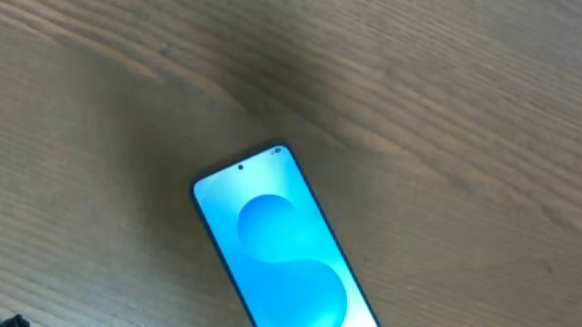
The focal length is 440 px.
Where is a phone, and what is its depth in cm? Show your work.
Position in the image: (303, 297)
Edge pixels: (239, 295), (338, 246)
Size in the image = sqrt((338 - 239)^2 + (295 - 246)^2) = 110 px
Actual size ≈ 7.3 cm
Depth = focal length * actual size / size in the image = 440 * 7.3 / 110 = 29.2 cm
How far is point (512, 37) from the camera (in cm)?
36.2
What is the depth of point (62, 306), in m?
0.267
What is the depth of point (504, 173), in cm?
33.6
